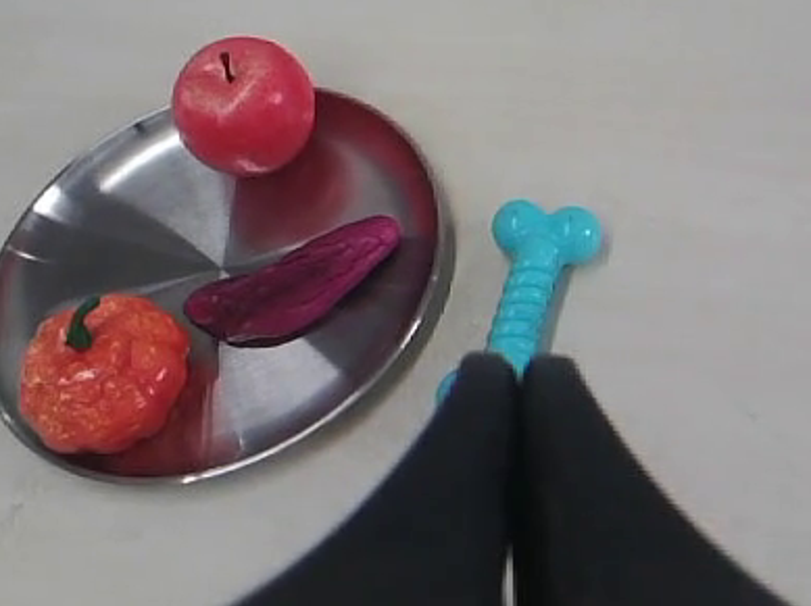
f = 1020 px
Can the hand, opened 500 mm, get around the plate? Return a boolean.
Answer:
True
